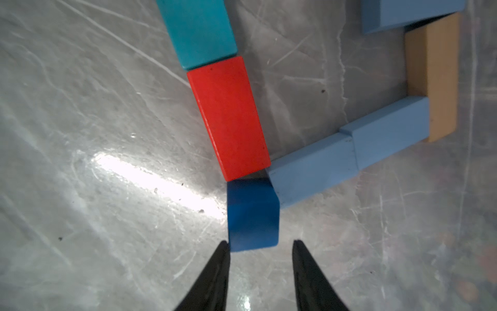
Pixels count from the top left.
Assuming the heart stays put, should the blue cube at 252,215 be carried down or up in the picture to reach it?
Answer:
up
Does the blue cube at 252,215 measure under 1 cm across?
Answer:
nope
